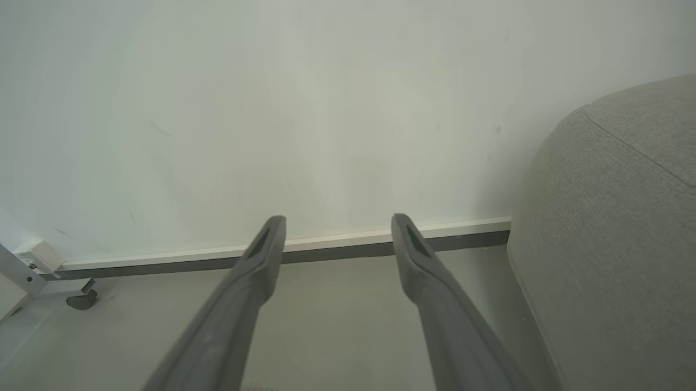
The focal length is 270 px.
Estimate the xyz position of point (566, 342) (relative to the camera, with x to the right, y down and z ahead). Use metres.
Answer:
(0.206, 0.139, 0.240)

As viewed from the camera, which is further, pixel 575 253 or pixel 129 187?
pixel 129 187

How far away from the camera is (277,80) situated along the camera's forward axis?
1.252 feet

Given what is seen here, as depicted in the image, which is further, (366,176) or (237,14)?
(366,176)

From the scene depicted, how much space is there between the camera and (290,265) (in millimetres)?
628

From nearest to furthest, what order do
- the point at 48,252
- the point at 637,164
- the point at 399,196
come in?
the point at 637,164 → the point at 399,196 → the point at 48,252

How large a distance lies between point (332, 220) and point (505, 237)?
33.3 centimetres

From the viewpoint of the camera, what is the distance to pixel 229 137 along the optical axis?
44.3 cm

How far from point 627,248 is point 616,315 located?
0.158 feet

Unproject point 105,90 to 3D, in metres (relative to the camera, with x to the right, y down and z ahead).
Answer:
(-0.382, -0.164, 0.408)

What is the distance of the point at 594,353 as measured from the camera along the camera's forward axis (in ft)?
0.65

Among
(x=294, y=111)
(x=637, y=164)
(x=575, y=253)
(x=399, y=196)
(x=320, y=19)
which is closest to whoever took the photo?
(x=637, y=164)

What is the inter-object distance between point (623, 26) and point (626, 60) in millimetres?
46

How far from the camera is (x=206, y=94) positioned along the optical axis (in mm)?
402

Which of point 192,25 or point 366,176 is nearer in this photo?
point 192,25

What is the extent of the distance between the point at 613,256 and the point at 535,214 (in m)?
0.11

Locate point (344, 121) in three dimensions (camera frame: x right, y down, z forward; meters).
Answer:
(-0.003, -0.112, 0.412)

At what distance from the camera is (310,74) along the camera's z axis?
0.37 metres

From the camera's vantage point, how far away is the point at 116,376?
0.49 metres

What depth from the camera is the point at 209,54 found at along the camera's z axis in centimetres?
36.7

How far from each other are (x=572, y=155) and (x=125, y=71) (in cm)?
58.2

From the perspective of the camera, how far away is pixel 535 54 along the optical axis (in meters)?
0.33

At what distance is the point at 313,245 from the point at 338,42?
40.2 cm
